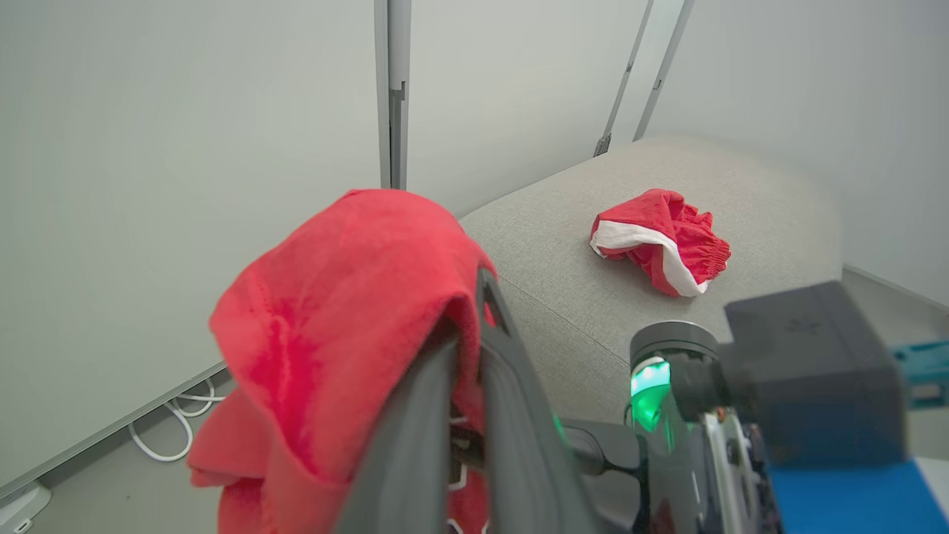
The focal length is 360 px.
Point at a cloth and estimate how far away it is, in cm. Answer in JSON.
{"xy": [650, 231], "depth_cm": 42.0}
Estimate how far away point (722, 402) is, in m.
0.085
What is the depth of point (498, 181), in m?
1.085
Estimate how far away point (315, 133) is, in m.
0.582
